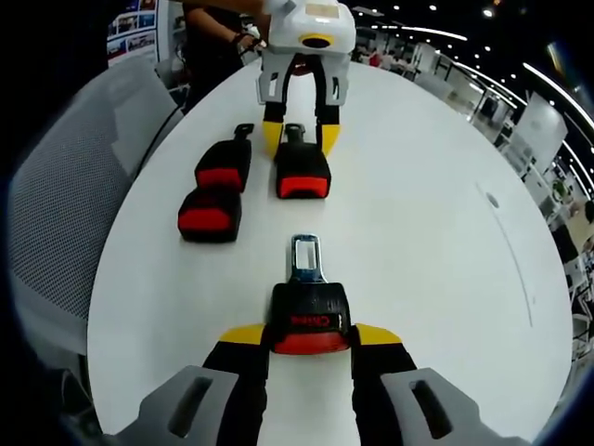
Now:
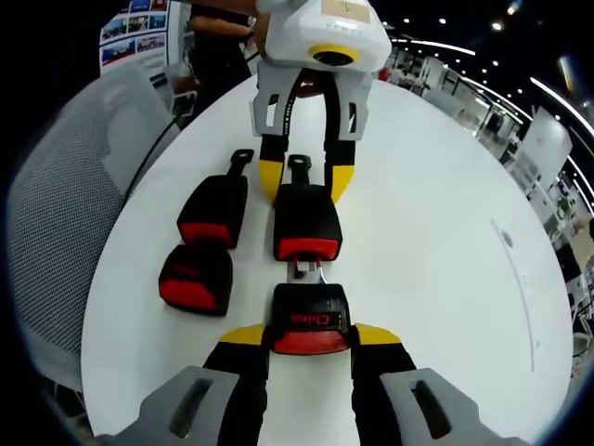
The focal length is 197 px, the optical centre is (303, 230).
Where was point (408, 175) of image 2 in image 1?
[392, 141]
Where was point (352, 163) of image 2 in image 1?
[337, 123]
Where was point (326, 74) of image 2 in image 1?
[313, 57]
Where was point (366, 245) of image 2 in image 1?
[354, 189]
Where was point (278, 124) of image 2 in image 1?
[278, 94]
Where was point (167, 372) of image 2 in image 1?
[177, 303]
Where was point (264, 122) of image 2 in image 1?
[267, 93]
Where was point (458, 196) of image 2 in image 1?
[442, 161]
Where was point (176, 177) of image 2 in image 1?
[187, 147]
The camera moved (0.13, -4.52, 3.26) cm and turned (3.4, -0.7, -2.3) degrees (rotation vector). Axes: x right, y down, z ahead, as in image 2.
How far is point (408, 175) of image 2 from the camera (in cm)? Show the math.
In image 1: (392, 141)
Lens distortion: too large to triangulate
Depth by eye ≈ 27.0 cm
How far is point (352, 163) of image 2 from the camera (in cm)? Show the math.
In image 1: (337, 123)
Lens distortion: too large to triangulate
Depth by eye ≈ 17.1 cm
